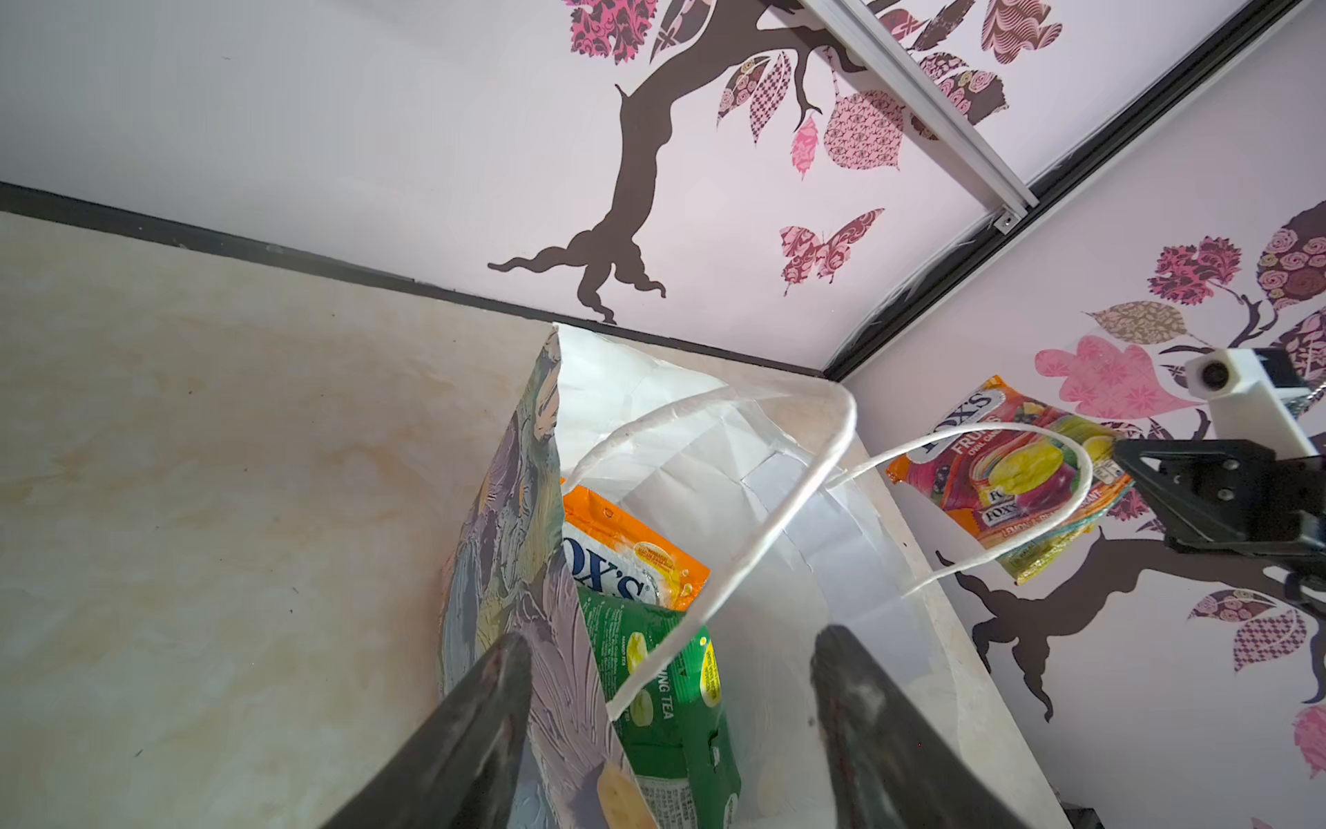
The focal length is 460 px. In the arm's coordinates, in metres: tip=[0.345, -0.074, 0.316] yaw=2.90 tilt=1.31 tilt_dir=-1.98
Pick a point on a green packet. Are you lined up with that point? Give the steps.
Green packet: at (674, 723)
Spot straight below the gripper: (402, 825)
Error right in the picture ≈ 0.075 m
Error up in the picture ≈ 0.019 m
Picture right, in the arm's axes = (cos(yaw), sin(yaw)) = (cos(2.90), sin(2.90)) = (-0.971, 0.239)
Picture up, in the arm's axes = (-sin(yaw), cos(yaw)) = (-0.239, -0.971)
Move = error right × picture right + error up × picture up = 0.075 × (-0.971, 0.239) + 0.019 × (-0.239, -0.971) = (-0.077, -0.001) m
New position = tip + move = (0.345, -0.074) + (-0.077, -0.001) = (0.268, -0.075) m
Distance to move = √((-0.077)² + (-0.001)²) = 0.077 m
Lined up (within 0.02 m)? 0.077 ≥ 0.02, so no
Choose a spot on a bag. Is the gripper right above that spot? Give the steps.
Bag: at (702, 473)
Spot straight below the gripper: (402, 825)
Error right in the picture ≈ 0.099 m
Error up in the picture ≈ 0.156 m
Picture right, in the arm's axes = (cos(yaw), sin(yaw)) = (cos(2.90), sin(2.90)) = (-0.971, 0.239)
Picture up, in the arm's axes = (-sin(yaw), cos(yaw)) = (-0.239, -0.971)
Move = error right × picture right + error up × picture up = 0.099 × (-0.971, 0.239) + 0.156 × (-0.239, -0.971) = (-0.133, -0.128) m
New position = tip + move = (0.345, -0.074) + (-0.133, -0.128) = (0.212, -0.202) m
Distance to move = √((-0.133)² + (-0.128)²) = 0.185 m
Lined up (within 0.02 m)? 0.185 ≥ 0.02, so no
